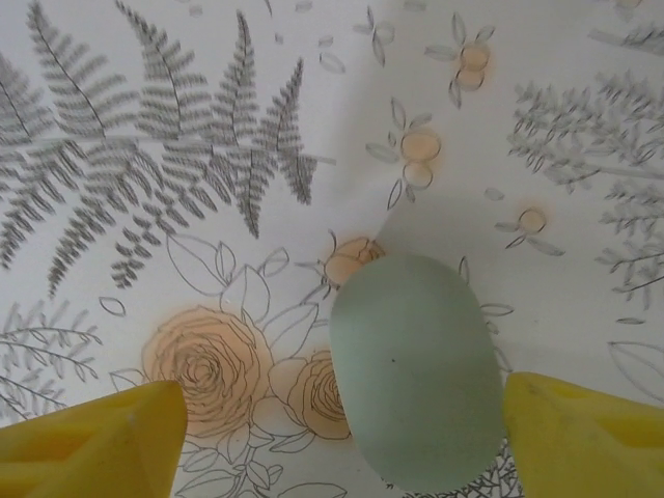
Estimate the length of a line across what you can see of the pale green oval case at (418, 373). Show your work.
Physical size: about 4.0 cm
Endpoints: (340, 394), (495, 353)
Apparent size = sqrt((495 - 340)^2 + (394 - 353)^2) = 160 px
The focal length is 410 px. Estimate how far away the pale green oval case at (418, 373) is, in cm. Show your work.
Distance from the camera = focal length * physical size / apparent size = 410 * 4.0 / 160 = 10.2 cm
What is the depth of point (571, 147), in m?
0.13
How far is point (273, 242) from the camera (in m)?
0.13
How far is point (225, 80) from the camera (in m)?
0.14
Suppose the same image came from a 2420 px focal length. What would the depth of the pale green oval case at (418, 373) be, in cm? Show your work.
Distance from the camera = focal length * physical size / apparent size = 2420 * 4.0 / 160 = 60.5 cm
